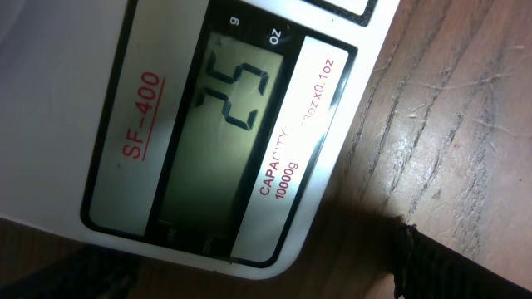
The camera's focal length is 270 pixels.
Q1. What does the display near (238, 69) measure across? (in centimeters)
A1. Approximately 1.9 cm.

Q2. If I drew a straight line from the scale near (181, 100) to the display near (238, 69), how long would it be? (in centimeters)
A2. They're about 1.7 cm apart.

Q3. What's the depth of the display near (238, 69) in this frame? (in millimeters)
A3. Maybe 70 mm.

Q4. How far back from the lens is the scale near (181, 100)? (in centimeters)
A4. Estimated at 7.0 cm.

